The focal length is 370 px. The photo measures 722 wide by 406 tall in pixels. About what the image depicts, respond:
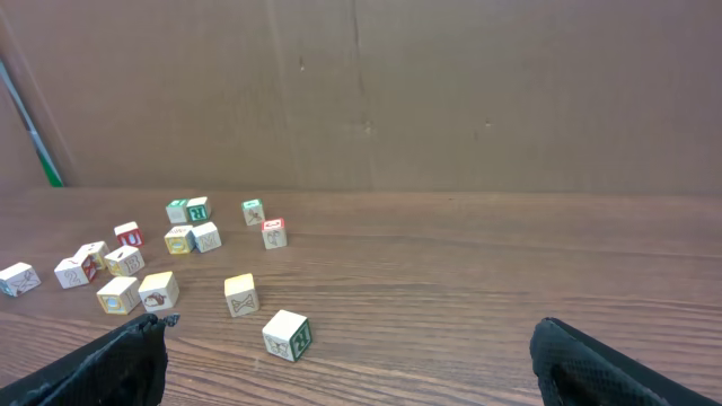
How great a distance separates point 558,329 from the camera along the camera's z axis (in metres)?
0.083

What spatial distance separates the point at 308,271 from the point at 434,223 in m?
0.193

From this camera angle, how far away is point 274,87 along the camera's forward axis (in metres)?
0.634

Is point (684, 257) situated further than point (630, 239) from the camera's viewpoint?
No

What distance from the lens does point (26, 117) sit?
3.007 ft

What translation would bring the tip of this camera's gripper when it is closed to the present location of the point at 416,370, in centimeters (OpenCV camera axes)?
(4.9, 10.6, 20.8)

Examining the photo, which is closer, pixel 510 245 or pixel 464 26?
pixel 510 245

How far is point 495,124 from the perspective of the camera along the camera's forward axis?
0.555m

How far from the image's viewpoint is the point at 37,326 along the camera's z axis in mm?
408

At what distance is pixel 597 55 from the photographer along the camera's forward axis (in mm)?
479

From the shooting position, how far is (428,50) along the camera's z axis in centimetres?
53.6

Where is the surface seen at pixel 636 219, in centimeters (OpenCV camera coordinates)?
(36.8, 2.4, 47.8)

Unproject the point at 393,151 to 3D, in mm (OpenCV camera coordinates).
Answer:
(60, -84, 620)

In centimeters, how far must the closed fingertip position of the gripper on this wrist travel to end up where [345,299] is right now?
30.9

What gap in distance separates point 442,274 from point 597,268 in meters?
0.165

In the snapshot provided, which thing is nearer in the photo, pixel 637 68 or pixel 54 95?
pixel 637 68

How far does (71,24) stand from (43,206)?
38.1 cm

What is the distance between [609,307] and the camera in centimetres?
34.2

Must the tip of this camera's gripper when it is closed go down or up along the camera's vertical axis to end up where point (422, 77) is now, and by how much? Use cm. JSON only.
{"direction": "up", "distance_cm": 22.3}

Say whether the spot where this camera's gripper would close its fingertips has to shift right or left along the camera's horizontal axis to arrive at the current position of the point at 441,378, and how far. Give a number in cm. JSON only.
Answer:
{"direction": "right", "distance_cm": 6.8}

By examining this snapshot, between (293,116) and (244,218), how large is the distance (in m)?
0.197

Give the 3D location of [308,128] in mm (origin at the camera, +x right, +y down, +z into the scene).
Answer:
(-87, -130, 648)

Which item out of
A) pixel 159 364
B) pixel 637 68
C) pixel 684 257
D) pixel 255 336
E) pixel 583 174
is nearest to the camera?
pixel 159 364

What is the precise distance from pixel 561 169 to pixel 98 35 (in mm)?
885

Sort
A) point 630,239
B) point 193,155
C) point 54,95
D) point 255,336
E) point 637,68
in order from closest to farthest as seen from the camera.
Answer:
point 255,336, point 630,239, point 637,68, point 193,155, point 54,95

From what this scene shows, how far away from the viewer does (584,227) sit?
47.4 centimetres

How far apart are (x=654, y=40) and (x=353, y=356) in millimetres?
523
